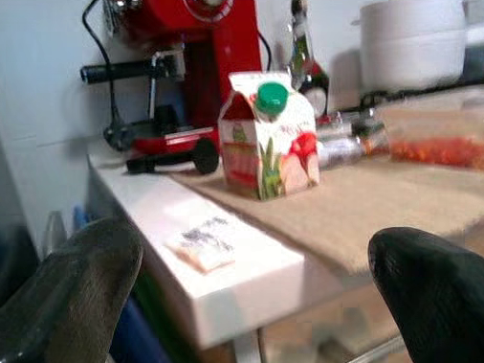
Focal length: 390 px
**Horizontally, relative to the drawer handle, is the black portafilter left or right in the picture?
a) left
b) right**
a

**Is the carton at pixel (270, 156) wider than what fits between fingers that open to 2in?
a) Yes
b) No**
a

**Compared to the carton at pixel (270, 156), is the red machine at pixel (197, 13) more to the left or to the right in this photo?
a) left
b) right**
a

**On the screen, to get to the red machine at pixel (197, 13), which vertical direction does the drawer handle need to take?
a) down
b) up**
b

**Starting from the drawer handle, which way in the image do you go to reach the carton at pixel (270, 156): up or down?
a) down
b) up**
b

